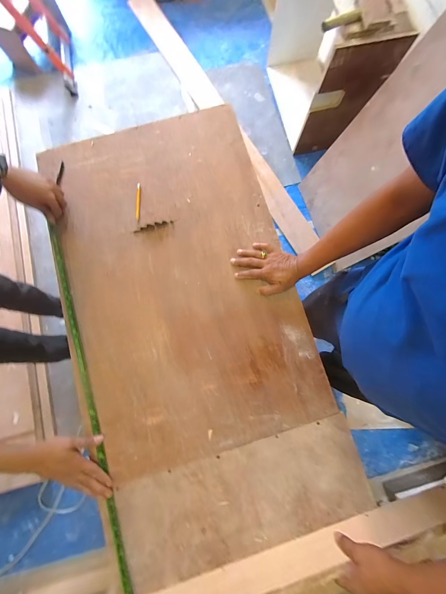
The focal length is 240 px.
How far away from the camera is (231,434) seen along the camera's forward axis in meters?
0.570

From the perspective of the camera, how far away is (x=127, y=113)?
5.522 ft

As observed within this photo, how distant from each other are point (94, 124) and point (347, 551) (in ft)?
7.917

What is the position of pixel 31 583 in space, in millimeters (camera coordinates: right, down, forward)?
(-913, 1365, 1132)

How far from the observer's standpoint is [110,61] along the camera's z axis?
1716mm

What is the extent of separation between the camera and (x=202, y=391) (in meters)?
0.582

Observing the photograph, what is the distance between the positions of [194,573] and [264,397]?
40.2 centimetres

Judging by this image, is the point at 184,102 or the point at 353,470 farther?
the point at 184,102

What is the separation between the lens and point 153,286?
0.626 metres

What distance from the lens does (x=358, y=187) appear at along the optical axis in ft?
3.773

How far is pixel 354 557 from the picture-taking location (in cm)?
44.2

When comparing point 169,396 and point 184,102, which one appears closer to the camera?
point 169,396

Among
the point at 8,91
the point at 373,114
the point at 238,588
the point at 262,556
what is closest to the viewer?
the point at 238,588

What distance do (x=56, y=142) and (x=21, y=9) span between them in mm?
849

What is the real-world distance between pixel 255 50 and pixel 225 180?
179.7cm

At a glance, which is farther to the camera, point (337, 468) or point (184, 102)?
point (184, 102)

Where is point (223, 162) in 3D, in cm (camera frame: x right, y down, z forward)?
(0.0, -39.5, 69.8)

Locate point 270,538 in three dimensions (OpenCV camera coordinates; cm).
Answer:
(10.6, 54.4, 53.3)

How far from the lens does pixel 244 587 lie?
1.536 feet

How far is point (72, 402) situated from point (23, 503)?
1.826 feet

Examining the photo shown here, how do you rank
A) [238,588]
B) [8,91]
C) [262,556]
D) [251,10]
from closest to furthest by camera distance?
[238,588], [262,556], [8,91], [251,10]

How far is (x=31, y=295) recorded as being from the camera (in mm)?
1016

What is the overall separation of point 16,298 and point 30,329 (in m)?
0.427
